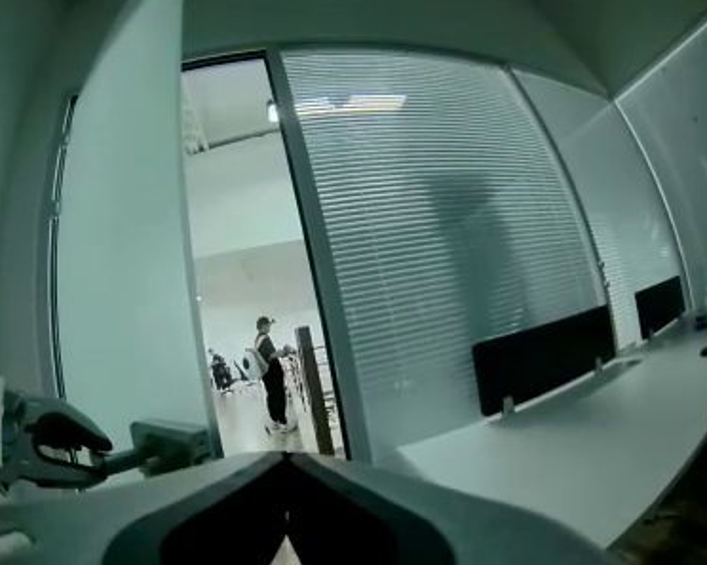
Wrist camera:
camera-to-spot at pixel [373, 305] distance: 889 mm
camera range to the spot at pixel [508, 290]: 1032 mm
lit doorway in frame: yes
